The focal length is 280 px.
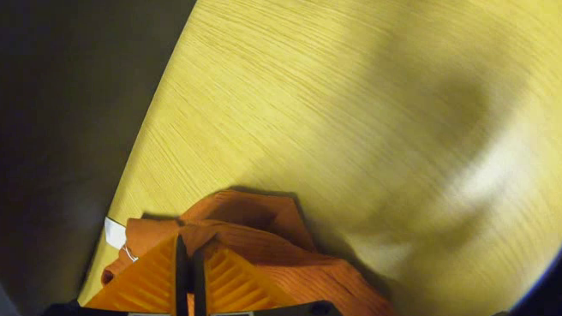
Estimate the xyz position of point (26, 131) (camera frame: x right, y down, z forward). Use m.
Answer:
(-0.198, -0.018, 0.148)

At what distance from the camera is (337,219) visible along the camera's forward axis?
0.188 meters

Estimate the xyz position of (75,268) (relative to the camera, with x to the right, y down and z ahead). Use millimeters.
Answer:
(-350, 256, 369)

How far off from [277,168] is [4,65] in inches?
8.54

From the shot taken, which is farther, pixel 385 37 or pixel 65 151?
pixel 65 151

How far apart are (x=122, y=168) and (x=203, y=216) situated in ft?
0.543

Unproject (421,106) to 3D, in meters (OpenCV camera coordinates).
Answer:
(0.089, -0.030, 0.150)

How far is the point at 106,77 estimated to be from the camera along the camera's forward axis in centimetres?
19.2

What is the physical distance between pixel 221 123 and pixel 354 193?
0.418 feet

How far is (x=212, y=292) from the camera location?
9.1cm

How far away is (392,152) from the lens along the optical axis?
164 mm

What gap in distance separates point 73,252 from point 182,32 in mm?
411

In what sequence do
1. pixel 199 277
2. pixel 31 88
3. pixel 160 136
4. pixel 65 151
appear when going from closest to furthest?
pixel 199 277
pixel 31 88
pixel 65 151
pixel 160 136

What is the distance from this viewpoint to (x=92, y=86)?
0.602 feet

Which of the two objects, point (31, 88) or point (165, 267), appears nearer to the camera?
point (165, 267)

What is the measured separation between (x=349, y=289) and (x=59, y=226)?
1.107 feet

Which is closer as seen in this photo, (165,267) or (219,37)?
(165,267)

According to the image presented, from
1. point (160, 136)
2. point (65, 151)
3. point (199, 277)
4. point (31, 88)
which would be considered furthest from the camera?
point (160, 136)

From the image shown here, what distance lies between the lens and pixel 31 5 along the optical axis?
0.299 ft

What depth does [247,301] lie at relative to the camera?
88 mm

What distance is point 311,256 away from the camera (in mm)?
178

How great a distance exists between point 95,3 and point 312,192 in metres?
0.223

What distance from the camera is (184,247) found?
125mm
